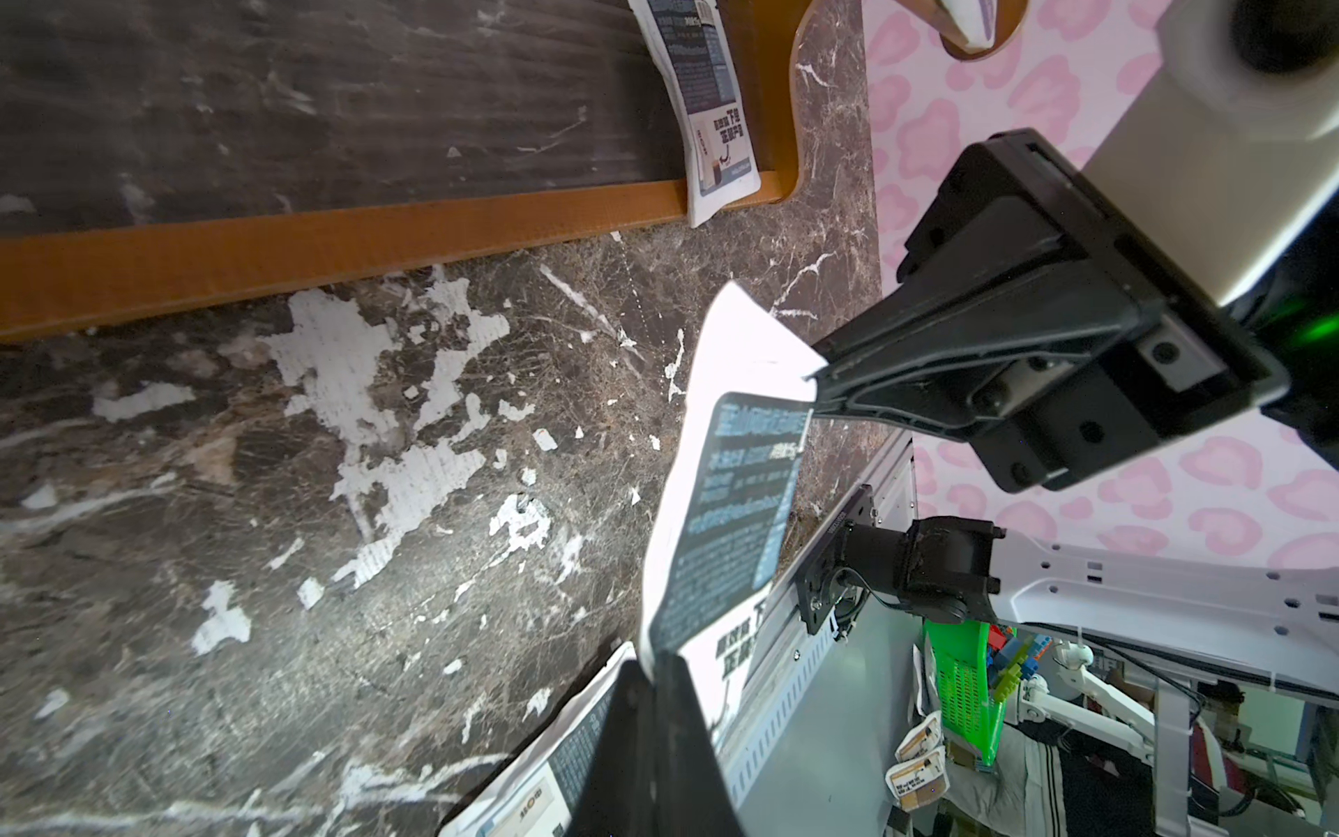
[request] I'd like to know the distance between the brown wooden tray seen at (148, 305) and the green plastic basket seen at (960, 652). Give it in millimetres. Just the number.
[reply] 936
